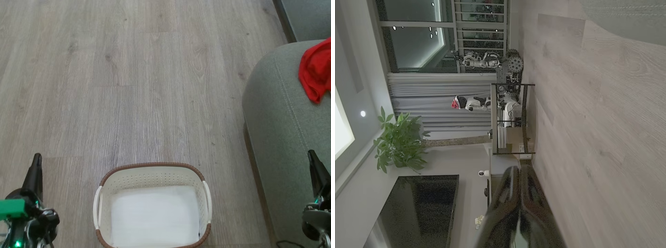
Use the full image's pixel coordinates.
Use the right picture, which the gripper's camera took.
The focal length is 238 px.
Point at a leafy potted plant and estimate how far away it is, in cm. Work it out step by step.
Location: (399, 142)
Opposite edges: (375, 139), (424, 140)
Apparent size = sqrt((424 - 375)^2 + (140 - 139)^2) = 49 px
Physical size: about 79.7 cm
Depth = focal length * physical size / apparent size = 238 * 79.7 / 49 = 387.1 cm
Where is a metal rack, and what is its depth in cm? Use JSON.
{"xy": [511, 119], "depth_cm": 314.9}
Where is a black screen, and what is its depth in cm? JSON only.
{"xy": [414, 223], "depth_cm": 248.5}
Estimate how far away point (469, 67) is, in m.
4.195
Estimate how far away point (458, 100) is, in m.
3.631
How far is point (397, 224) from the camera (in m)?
2.489
